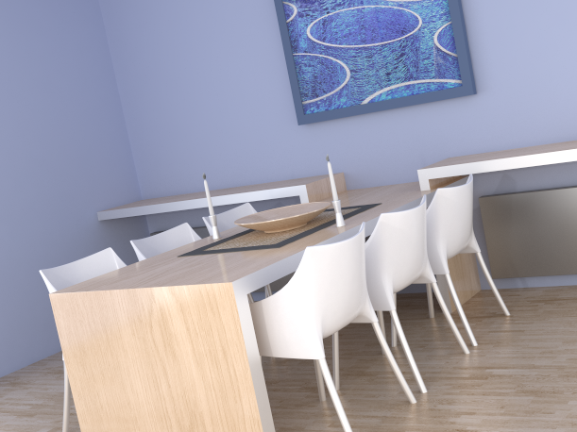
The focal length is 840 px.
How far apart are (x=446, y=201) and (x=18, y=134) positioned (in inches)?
120

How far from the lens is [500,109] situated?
4784mm

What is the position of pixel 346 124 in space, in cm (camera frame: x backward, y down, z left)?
(-539, -59, -37)

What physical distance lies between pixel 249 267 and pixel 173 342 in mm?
414

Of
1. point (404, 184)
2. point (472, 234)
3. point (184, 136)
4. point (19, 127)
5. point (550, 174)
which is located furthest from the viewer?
point (184, 136)

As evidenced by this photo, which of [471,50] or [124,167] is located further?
[124,167]

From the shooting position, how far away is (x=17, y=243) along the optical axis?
221 inches

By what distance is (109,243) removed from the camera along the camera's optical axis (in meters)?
6.24

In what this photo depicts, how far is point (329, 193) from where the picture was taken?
5316mm

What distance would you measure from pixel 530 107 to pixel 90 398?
2811 millimetres

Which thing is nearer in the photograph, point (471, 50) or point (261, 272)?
point (261, 272)

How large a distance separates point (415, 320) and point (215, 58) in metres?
2.37

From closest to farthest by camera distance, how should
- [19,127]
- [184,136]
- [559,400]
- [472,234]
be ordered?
1. [559,400]
2. [472,234]
3. [19,127]
4. [184,136]

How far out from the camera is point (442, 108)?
4.99m

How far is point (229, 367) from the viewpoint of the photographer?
319cm

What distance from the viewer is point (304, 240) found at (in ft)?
12.2

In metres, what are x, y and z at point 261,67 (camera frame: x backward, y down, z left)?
(-5.67, -1.00, 0.18)

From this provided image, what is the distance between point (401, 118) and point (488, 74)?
632mm

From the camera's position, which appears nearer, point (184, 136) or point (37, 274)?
point (37, 274)

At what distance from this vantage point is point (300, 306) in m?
3.15

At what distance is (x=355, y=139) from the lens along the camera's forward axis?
17.6 feet

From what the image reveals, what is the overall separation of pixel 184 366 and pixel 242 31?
9.85 feet

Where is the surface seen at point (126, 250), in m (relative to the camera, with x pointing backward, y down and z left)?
(-6.36, 0.25, 1.20)
